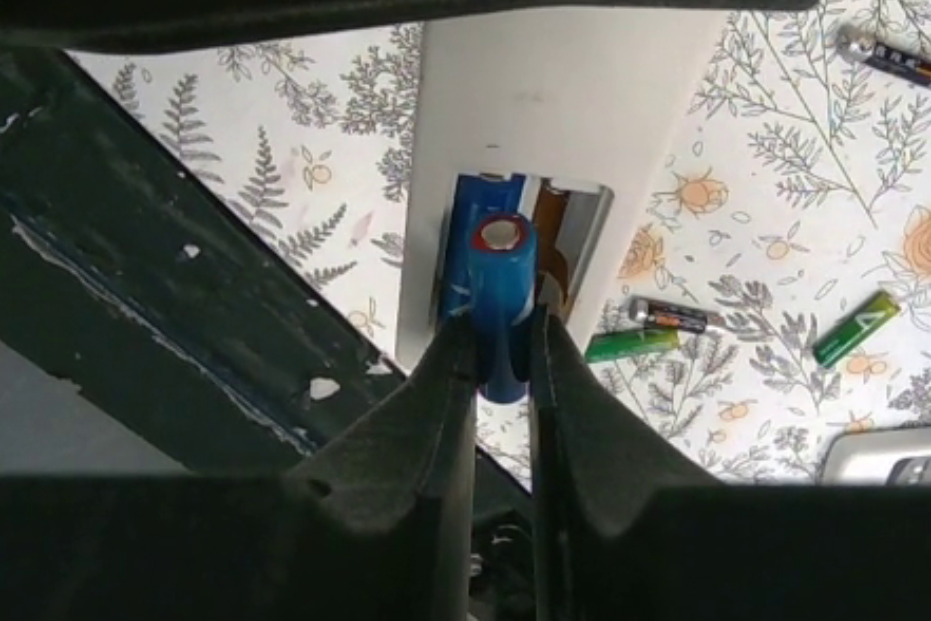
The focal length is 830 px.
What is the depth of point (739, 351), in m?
0.380
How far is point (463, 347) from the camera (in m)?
0.124
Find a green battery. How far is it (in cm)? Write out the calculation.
Location: (881, 309)
Opposite edges: (815, 360), (891, 299)
Apparent size = sqrt((891 - 815)^2 + (360 - 299)^2) = 97 px
Real size ≈ 4.3 cm
Distance from the camera = focal length * real size / apparent size = 830 * 4.3 / 97 = 36.8 cm
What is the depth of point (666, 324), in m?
0.356
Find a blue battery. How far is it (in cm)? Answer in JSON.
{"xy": [501, 248], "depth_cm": 12.3}
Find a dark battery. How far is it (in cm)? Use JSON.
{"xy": [919, 68], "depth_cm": 29.1}
